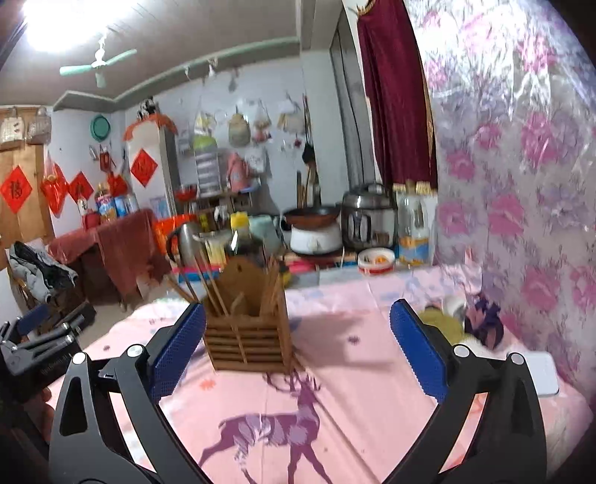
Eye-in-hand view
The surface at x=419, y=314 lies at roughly 1.2 feet from the camera.
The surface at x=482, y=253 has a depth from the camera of 1.5 feet.
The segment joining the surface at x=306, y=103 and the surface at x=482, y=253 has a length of 7.5 feet.
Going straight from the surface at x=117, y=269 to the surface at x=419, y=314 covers 6.3 feet.
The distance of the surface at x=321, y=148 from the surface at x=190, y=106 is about 5.4 feet.
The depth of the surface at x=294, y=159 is 7.8 feet.
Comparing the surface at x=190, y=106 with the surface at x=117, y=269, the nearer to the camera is the surface at x=117, y=269.
